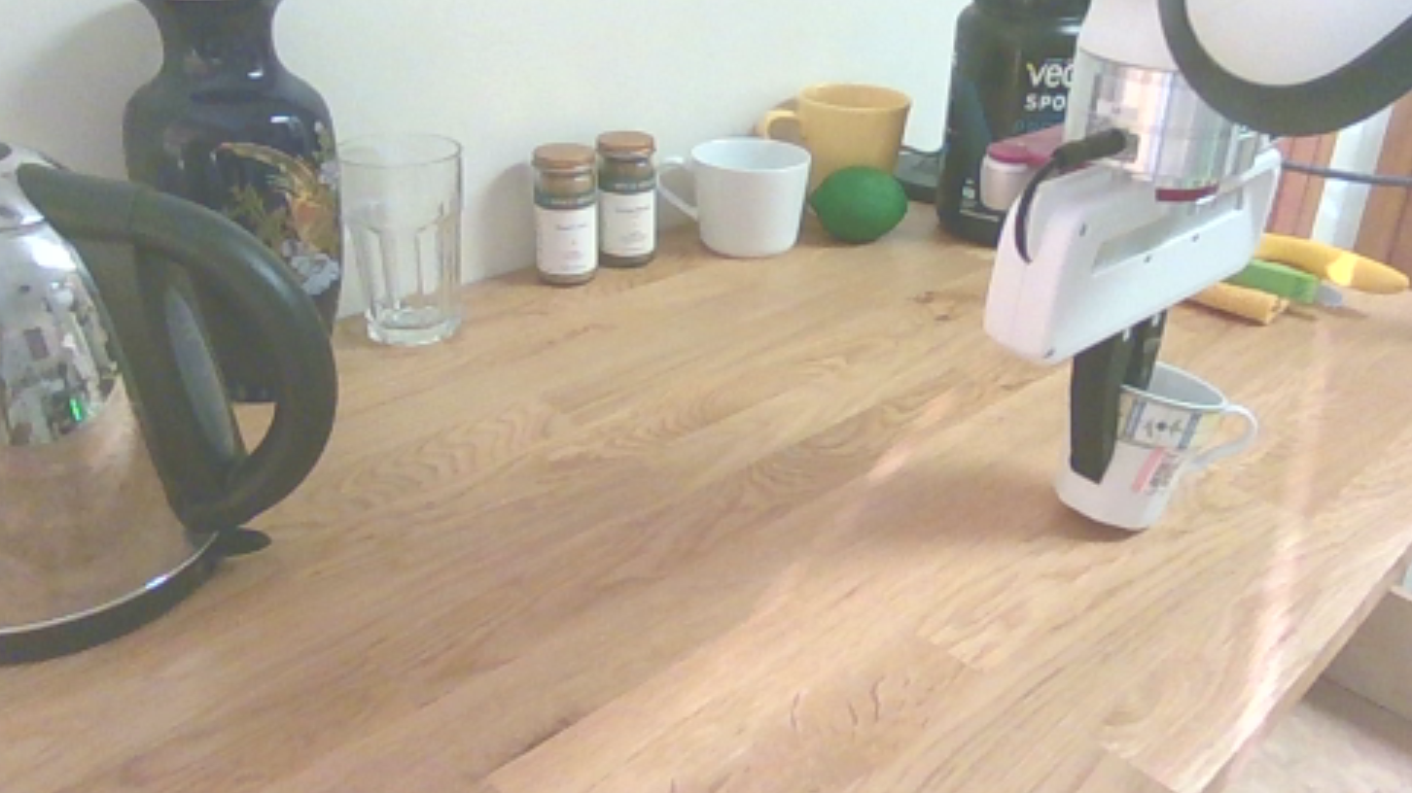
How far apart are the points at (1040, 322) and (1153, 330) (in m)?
0.118
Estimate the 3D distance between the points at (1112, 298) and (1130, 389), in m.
0.085
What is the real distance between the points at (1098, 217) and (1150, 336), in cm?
11.9
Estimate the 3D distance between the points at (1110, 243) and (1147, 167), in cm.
3.7
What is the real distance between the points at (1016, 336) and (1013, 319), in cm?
0.8
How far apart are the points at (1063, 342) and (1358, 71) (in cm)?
18.2
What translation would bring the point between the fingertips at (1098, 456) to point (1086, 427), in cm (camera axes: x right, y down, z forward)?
-1.1, -1.7, -1.5
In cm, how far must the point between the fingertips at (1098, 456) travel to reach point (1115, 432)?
2.6
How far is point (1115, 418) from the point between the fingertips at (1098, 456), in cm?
3.5
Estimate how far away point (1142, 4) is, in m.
0.483
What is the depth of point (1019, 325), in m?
0.503
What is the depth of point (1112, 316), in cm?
53.0
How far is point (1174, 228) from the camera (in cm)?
54.8
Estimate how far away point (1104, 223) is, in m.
0.495
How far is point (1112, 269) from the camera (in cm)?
51.6
